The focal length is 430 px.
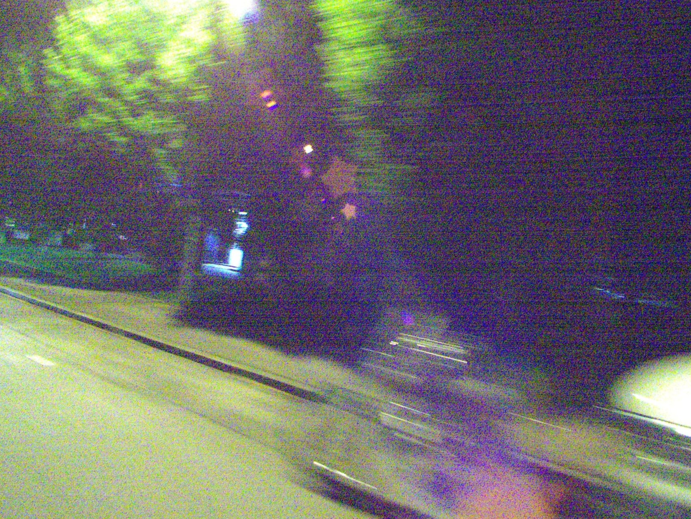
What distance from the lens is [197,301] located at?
34.4 feet

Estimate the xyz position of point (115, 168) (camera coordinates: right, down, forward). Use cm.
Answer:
(-578, -219, 1097)

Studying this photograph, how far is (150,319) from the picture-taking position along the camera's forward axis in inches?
316

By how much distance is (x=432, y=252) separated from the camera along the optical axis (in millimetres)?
7366

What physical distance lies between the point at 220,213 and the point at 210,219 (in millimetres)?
295

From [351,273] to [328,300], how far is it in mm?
10390

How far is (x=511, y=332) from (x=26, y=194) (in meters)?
16.1

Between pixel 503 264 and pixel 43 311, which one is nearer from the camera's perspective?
pixel 503 264

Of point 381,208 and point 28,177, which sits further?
point 28,177

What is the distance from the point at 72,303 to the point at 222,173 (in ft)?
12.8

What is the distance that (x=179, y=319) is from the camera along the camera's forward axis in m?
8.52

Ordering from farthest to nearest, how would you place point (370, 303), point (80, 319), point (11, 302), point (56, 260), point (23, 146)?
point (56, 260) > point (23, 146) > point (370, 303) > point (11, 302) > point (80, 319)

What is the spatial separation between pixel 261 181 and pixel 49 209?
10120 millimetres

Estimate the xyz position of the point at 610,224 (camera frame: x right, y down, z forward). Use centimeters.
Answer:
(380, -48, 600)

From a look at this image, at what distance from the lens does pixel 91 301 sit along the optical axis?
9337 millimetres

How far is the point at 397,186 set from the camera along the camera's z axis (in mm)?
6984

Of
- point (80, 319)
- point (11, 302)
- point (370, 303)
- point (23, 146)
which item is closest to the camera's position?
point (80, 319)

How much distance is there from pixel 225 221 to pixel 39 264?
979 cm

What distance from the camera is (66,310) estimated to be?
8.21 m

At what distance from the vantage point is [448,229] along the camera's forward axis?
7.02 m

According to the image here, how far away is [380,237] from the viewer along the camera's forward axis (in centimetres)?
787

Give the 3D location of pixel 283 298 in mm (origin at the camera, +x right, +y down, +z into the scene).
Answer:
(-1621, 980, 11222)

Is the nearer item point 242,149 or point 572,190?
point 572,190
